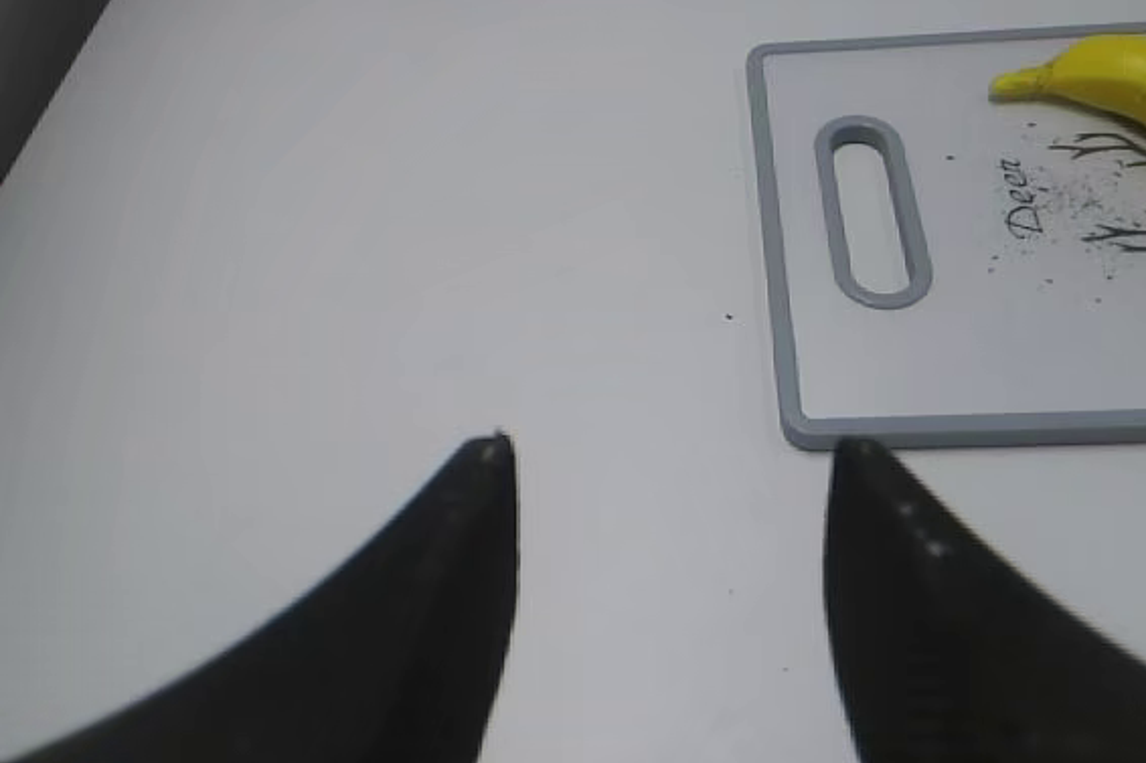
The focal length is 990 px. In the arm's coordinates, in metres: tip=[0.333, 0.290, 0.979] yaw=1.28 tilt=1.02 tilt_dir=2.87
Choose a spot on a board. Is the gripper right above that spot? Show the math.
Board: at (972, 381)
Where the gripper would land: below the image
Offset right in the image: about 0.114 m
Offset up in the image: about 0.147 m
Image right, in the arm's axes = (cos(yaw), sin(yaw)) = (cos(1.28), sin(1.28)) = (0.287, 0.958)
Image up, in the arm's axes = (-sin(yaw), cos(yaw)) = (-0.958, 0.287)
Move = offset right * image right + offset up * image up = 0.114 * (0.287, 0.958) + 0.147 * (-0.958, 0.287) = (-0.108, 0.151) m
Goal = tip + move = (0.333, 0.290) + (-0.108, 0.151) = (0.225, 0.441) m
Length of the move = sqrt((-0.108)^2 + 0.151^2) = 0.186 m
Lined up (within 0.02 m)? 0.186 >= 0.02, so no
